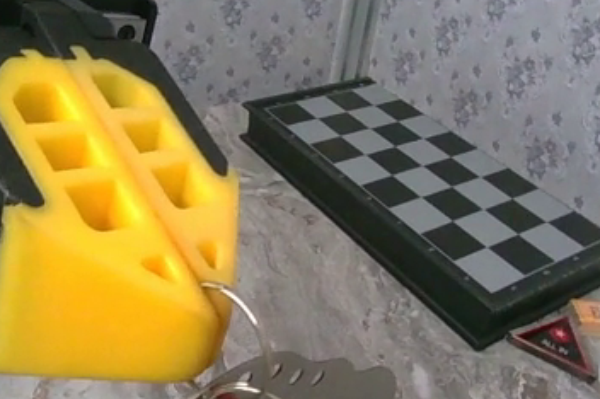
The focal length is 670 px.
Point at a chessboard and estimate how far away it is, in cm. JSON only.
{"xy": [483, 244], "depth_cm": 55.7}
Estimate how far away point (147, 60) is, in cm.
14.5
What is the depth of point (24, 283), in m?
0.107
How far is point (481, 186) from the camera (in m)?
0.629
